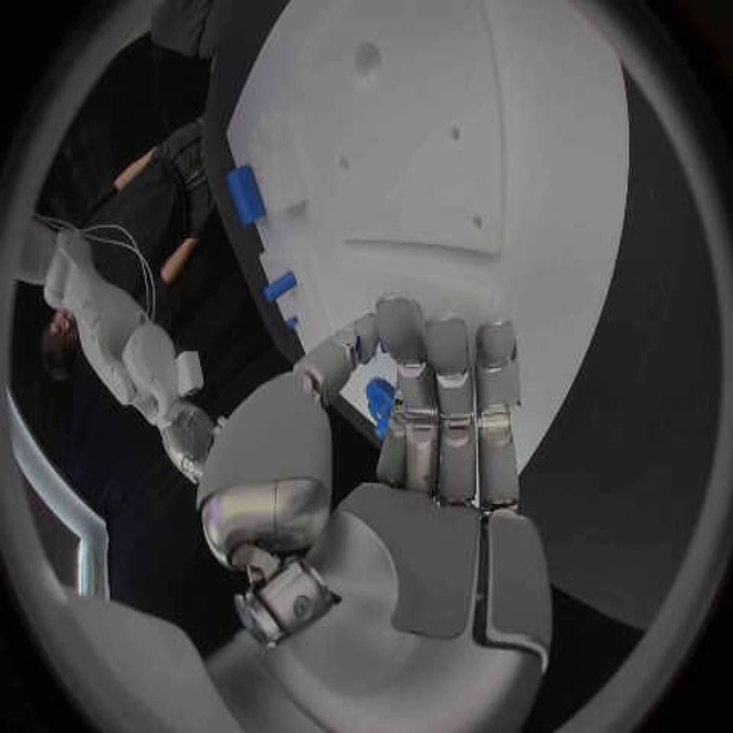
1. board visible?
yes
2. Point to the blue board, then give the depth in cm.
no blue board in view
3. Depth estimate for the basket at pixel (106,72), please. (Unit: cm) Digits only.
no basket in view
